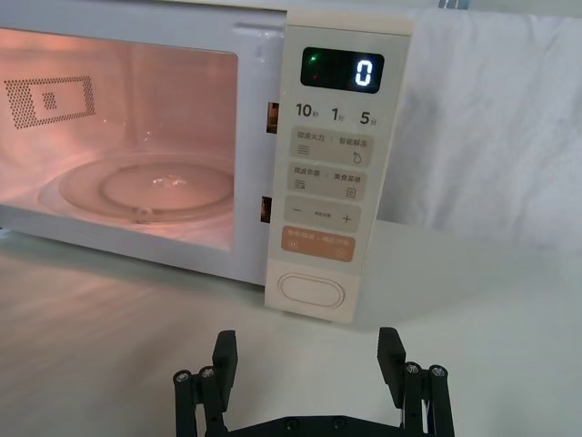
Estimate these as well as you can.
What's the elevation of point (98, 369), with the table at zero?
roughly 0.0 cm

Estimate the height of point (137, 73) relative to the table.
roughly 16.1 cm

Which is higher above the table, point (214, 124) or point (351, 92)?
point (351, 92)

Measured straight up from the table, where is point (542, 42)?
roughly 26.9 cm

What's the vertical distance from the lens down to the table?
roughly 23.3 cm

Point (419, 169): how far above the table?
roughly 6.5 cm

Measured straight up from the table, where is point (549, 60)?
roughly 24.8 cm

